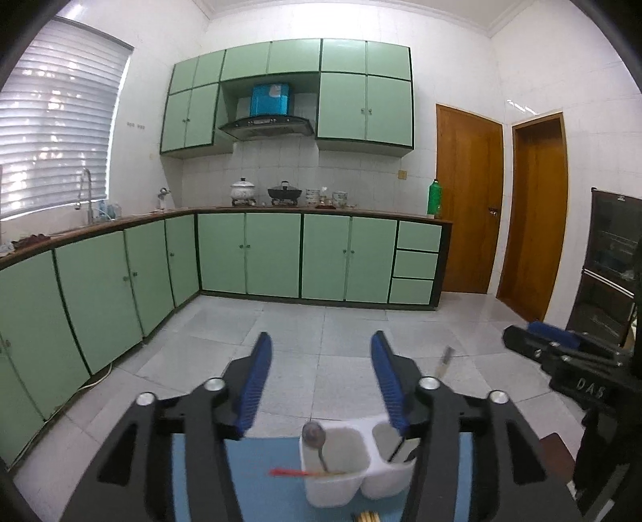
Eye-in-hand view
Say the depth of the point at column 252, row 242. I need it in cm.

190.7 cm

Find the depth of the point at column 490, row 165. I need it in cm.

202.4 cm

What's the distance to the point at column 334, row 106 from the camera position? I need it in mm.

1624 mm

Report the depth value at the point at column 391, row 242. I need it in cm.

182.1 cm

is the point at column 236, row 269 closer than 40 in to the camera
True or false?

false

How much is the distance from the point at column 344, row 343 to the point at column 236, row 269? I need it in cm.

109.1 cm

